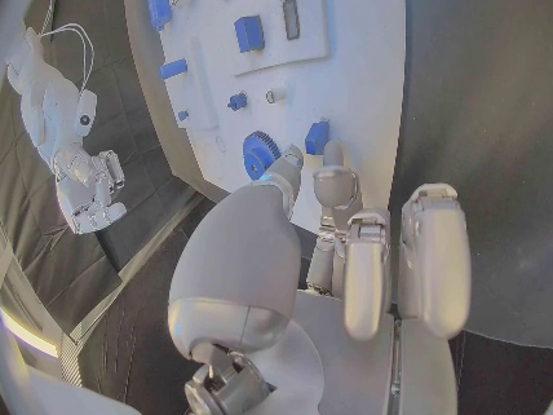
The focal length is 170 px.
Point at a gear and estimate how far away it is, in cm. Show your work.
Location: (257, 153)
Edge pixels: (245, 166), (270, 138)
Size in pixels = √((270 - 245)² + (166 - 138)²) = 38 px
True size ≈ 4.4 cm
Depth = focal length · true size / size in pixels = 170 · 4.4 / 38 = 19.7 cm
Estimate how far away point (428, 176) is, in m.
0.113
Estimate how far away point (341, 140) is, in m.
0.140
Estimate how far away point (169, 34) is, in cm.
20.2
